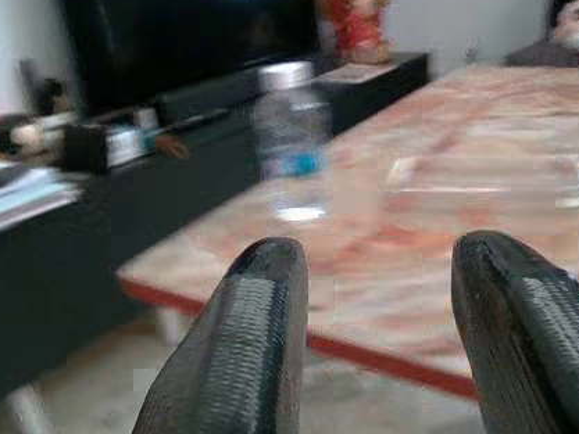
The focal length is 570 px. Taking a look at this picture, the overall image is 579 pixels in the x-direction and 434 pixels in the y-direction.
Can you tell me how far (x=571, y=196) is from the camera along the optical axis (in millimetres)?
481

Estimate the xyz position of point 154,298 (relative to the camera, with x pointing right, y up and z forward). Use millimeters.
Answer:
(-102, -62, 439)

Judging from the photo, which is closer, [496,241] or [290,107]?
[496,241]

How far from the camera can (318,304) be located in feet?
1.25

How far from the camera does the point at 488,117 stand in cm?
75.9

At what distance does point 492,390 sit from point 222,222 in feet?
1.50

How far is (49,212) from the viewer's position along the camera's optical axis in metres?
1.08

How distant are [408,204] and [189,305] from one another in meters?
0.22

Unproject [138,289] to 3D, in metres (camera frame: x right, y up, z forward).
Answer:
(-0.117, -0.056, 0.450)

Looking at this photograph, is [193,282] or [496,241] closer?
[496,241]

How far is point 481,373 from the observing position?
0.278 feet

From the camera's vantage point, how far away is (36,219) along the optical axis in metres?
1.07

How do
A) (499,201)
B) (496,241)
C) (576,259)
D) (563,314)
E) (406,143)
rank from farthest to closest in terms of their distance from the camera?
(406,143) > (499,201) > (576,259) > (496,241) > (563,314)

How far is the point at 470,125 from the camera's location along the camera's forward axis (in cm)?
73.1

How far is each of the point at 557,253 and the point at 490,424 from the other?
1.180 ft

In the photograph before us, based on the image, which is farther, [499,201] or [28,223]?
[28,223]

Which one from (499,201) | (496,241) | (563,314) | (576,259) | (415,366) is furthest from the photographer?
(499,201)

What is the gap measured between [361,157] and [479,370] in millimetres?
577

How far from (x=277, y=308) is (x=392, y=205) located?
0.46 meters

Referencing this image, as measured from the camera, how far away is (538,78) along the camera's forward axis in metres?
0.94

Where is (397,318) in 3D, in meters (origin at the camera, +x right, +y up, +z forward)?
(0.069, -0.065, 0.356)

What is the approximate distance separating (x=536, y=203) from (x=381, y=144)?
9.89 inches

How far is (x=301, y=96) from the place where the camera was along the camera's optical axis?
47.0cm
